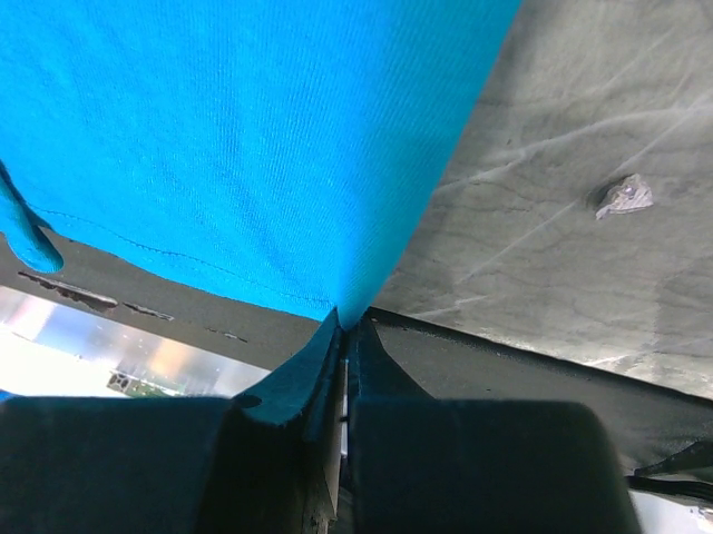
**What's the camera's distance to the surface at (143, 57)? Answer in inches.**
Roughly 3.0 inches.

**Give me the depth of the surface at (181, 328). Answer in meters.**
Roughly 0.238 meters.

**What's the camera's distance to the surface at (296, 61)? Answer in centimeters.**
Roughly 6.5 centimeters.

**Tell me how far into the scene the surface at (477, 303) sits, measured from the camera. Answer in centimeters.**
Roughly 11.8 centimeters.

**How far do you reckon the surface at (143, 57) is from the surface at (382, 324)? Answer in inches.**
Roughly 4.1 inches.

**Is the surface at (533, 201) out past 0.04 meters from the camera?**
Yes.

